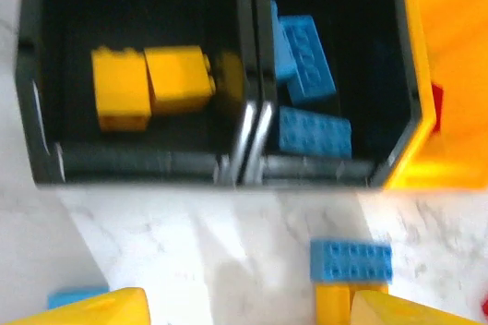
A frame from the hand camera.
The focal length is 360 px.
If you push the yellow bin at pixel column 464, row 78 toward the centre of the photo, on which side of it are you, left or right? right
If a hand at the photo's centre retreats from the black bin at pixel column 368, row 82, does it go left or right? left
